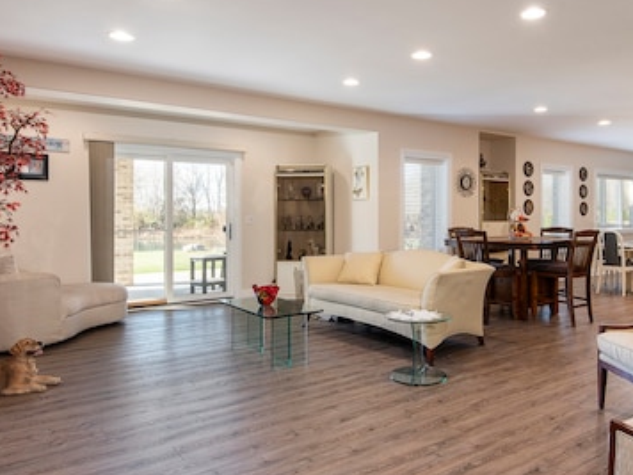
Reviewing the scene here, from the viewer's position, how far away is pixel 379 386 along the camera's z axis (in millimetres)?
3745

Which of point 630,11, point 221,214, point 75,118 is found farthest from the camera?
point 221,214

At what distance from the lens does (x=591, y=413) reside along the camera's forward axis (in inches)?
122

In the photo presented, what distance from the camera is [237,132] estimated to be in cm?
730

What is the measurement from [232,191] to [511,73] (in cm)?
409

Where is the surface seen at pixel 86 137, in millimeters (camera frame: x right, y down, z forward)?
(-2615, -1167, 6338)

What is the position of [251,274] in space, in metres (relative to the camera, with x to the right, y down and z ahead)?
(-0.87, 0.51, 7.52)

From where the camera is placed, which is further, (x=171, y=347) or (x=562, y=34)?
(x=171, y=347)

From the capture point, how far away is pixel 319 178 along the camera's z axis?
7.57 meters

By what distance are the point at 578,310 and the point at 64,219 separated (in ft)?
20.4

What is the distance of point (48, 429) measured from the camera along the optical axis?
328 centimetres

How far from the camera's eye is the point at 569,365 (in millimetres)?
4050

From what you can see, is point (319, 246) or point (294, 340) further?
point (319, 246)

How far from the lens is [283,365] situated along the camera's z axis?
431 cm

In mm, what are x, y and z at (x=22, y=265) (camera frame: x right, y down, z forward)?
(-3120, 286, 6076)

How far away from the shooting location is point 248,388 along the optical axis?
380cm

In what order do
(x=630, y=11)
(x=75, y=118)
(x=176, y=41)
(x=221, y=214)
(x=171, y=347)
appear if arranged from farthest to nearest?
(x=221, y=214) > (x=75, y=118) > (x=171, y=347) > (x=176, y=41) > (x=630, y=11)

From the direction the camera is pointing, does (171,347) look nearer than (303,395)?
No

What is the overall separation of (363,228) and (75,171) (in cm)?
362

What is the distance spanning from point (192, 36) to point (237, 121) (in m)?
2.89

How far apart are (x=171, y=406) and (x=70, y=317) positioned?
2283 millimetres

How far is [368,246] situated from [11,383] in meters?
4.49

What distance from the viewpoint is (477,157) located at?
27.0 feet
